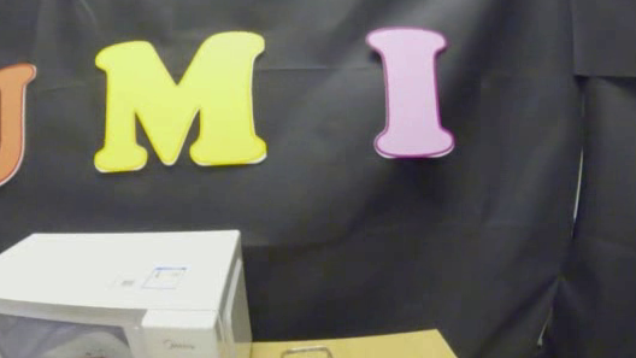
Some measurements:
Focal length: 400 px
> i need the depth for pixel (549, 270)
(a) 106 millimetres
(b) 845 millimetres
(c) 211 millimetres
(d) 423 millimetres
(b) 845 millimetres
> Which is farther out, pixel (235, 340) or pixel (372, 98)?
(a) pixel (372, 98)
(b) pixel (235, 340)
(a) pixel (372, 98)
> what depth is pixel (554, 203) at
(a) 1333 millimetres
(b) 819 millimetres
(b) 819 millimetres
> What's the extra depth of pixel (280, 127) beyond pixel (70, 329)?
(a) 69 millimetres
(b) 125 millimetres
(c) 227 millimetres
(c) 227 millimetres
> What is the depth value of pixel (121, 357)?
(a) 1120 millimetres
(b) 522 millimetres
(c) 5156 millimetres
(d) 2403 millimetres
(b) 522 millimetres
